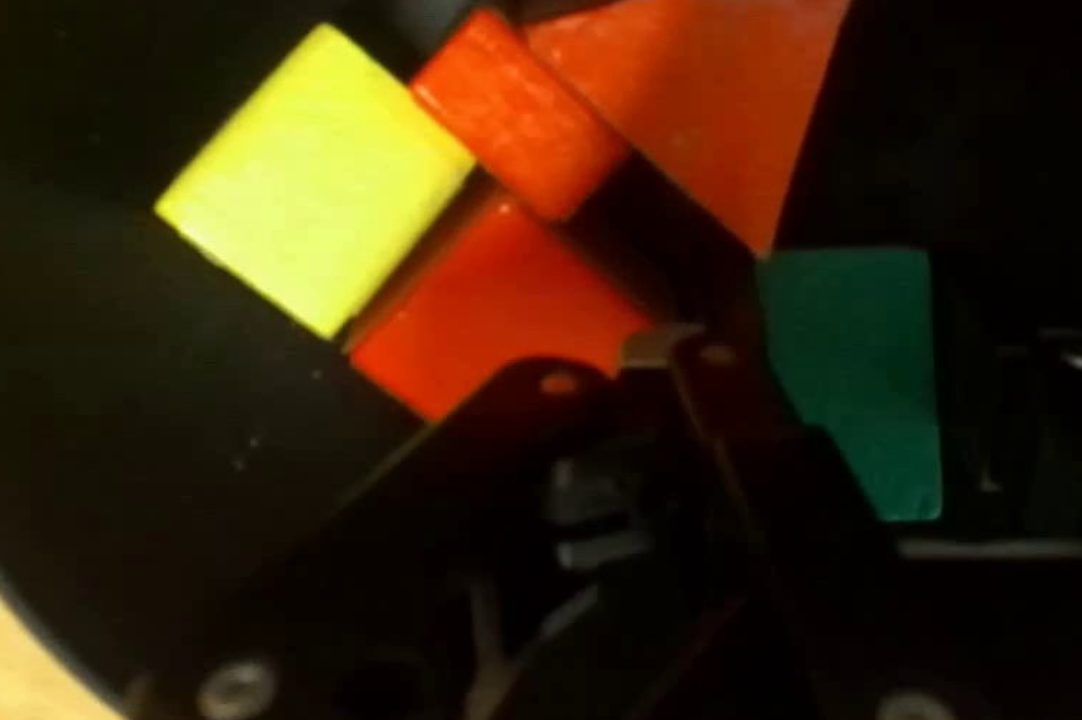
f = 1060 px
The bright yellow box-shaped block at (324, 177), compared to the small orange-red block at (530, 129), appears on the left side in the image.
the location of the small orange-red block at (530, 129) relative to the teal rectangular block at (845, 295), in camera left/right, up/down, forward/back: 5 cm to the left, 2 cm up and 2 cm back
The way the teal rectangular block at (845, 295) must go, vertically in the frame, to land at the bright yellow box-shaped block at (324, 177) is up.
